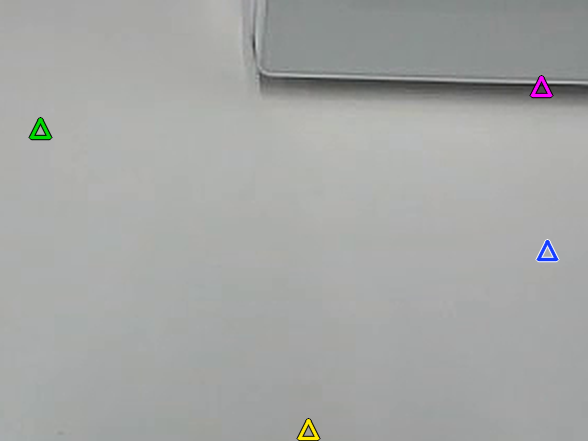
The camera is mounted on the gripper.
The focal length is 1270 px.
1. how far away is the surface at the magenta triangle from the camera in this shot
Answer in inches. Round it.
about 20 inches
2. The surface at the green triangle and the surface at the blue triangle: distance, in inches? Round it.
about 7 inches
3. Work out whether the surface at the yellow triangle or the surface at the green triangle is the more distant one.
the surface at the green triangle
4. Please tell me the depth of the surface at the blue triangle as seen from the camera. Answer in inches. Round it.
about 17 inches
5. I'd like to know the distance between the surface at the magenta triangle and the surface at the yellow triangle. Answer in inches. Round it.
about 8 inches
